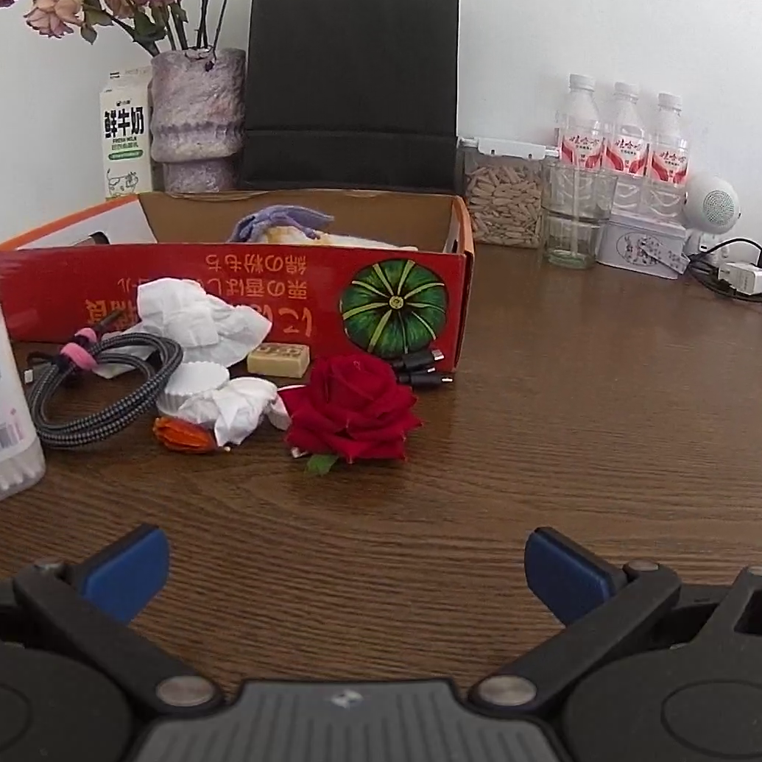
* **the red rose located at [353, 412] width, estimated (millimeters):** 53
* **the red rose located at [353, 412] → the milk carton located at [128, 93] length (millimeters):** 646
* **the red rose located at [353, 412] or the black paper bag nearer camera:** red rose
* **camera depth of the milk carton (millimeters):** 612
